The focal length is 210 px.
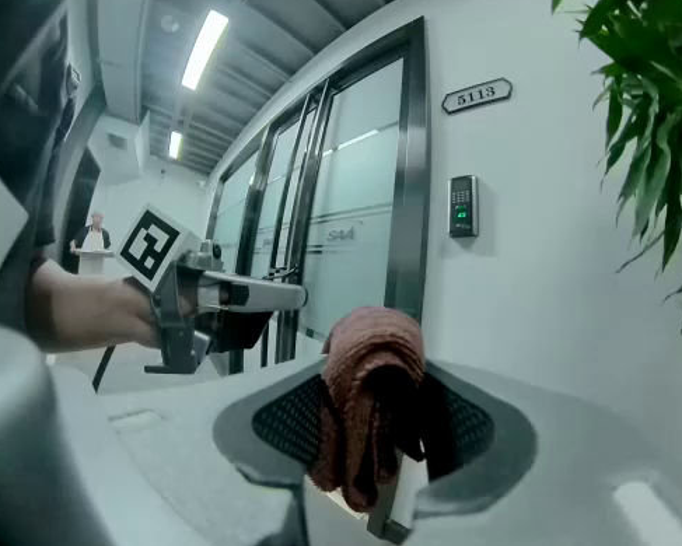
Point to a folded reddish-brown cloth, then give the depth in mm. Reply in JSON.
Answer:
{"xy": [366, 403], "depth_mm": 75}

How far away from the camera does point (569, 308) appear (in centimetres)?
32.7

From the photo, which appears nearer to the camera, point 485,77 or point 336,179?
point 485,77

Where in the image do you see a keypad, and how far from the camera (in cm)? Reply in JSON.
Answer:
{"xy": [461, 203], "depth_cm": 52.2}

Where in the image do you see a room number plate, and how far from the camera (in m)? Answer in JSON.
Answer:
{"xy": [474, 97], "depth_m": 0.507}

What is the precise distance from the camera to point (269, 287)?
0.684 ft

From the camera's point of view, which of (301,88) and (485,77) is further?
(301,88)

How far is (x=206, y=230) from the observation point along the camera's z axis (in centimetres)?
357.3

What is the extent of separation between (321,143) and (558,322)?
1.497 m

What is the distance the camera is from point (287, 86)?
2.031 m

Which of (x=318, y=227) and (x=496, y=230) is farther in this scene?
(x=318, y=227)

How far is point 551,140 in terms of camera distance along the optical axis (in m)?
0.343

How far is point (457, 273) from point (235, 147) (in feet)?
13.431

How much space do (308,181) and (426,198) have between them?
32.31 inches

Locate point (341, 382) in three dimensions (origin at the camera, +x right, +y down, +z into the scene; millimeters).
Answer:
(-1, 40, 75)

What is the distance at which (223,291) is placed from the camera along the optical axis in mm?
199

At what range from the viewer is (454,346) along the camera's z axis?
53.8 cm

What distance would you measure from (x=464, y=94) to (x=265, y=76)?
9.340 feet

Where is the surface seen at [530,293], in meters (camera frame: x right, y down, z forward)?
(0.462, 0.063, 0.402)

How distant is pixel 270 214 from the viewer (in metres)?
1.694
